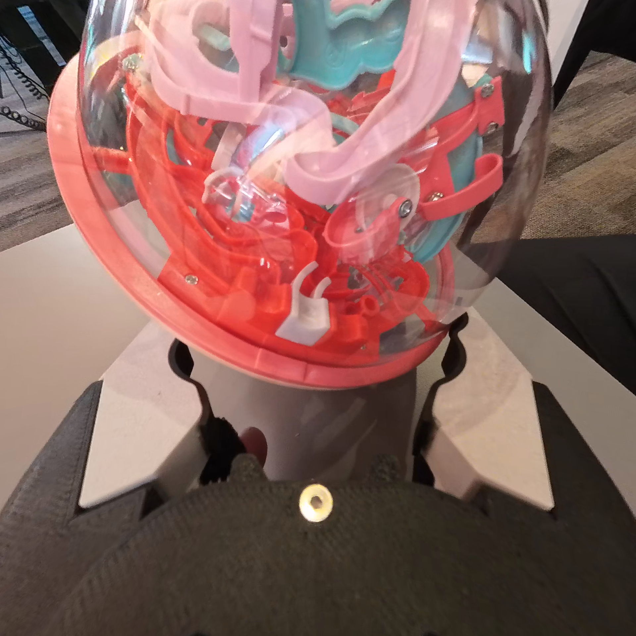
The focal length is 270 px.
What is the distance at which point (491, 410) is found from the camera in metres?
0.071

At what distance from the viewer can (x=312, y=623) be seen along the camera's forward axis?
37mm

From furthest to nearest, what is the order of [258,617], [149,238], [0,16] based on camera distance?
[0,16], [149,238], [258,617]

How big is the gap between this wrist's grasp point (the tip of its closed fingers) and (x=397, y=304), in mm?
79

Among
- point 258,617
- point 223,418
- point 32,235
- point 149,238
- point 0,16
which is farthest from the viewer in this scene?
point 32,235

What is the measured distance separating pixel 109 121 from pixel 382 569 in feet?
0.343

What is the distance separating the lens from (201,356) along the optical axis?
7.32 inches

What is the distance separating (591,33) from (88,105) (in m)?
0.392

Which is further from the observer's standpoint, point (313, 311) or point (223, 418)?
point (223, 418)

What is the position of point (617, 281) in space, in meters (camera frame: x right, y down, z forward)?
(0.327, -0.040, 0.291)

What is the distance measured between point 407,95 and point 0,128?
10.680 ft

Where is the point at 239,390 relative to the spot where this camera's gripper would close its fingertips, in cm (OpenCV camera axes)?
(-5.1, 6.2, 2.1)

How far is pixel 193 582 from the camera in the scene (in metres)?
0.040

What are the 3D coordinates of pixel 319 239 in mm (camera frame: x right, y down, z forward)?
(0, -18, 61)

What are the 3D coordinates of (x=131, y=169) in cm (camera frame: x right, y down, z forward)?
(-4.4, -3.5, 6.2)

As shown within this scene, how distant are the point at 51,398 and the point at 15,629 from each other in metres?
0.193

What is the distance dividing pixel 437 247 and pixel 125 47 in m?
0.085

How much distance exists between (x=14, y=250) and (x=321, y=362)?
341 millimetres

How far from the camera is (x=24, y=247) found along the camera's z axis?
250mm

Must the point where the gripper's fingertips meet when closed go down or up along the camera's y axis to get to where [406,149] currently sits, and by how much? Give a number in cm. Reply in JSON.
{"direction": "up", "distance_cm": 2.1}

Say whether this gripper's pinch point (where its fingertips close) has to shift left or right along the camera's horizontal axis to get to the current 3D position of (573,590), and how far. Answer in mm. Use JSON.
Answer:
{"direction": "right", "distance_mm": 41}

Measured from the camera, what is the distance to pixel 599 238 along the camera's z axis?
33.1cm

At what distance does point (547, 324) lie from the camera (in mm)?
177

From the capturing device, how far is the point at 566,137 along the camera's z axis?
1421 mm

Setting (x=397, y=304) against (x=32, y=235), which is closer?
(x=397, y=304)

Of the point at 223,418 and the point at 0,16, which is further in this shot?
the point at 0,16

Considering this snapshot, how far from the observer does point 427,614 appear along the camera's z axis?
0.038 metres
